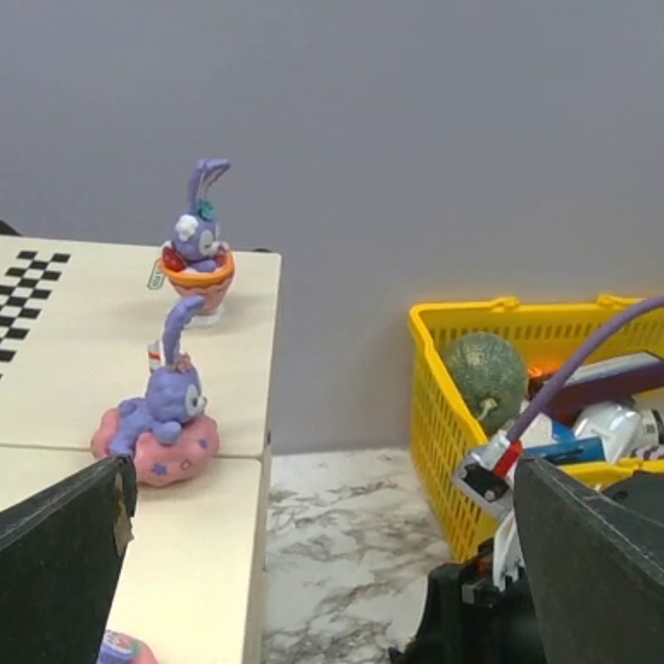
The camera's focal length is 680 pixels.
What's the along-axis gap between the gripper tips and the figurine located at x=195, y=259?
10.2 inches
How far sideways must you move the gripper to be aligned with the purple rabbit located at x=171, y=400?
left 3.2 inches
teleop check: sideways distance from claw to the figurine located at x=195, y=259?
left 3.6 inches
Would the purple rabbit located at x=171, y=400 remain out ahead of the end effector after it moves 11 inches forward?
no
